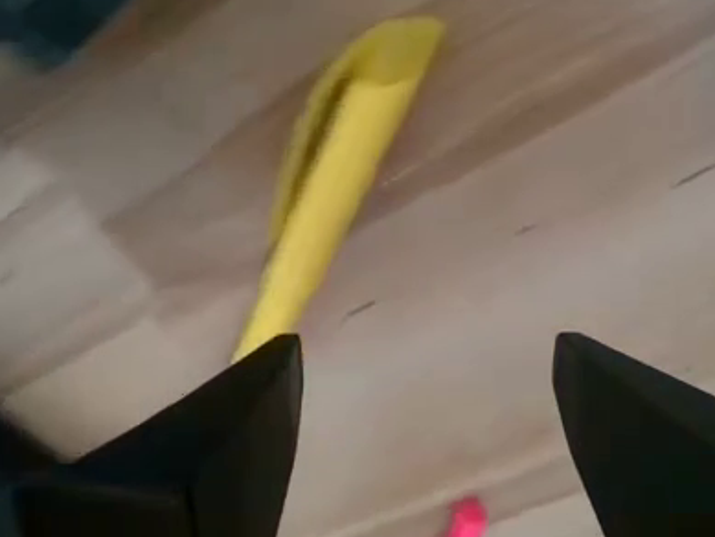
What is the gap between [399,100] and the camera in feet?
0.340

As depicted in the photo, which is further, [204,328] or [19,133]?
[204,328]

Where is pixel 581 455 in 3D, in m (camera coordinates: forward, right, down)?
(0.095, 0.036, 0.030)

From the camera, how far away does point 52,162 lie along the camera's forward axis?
0.393 feet

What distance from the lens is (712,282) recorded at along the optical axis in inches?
5.37

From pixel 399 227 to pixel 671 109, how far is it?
59mm

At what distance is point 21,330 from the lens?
143 millimetres

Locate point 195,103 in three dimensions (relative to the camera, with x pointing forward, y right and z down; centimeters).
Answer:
(11.4, -3.1, -3.1)

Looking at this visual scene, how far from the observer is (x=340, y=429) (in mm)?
161

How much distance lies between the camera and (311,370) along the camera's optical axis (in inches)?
5.92

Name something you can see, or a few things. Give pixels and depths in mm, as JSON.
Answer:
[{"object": "yellow marker", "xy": [333, 159], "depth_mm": 111}]

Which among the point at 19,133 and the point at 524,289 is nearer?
the point at 19,133

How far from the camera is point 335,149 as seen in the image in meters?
0.110

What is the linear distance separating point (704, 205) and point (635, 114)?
28 millimetres

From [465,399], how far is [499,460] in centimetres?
2.7

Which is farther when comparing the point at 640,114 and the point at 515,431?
the point at 515,431

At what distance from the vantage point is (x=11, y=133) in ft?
0.382

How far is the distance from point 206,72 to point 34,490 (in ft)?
0.293
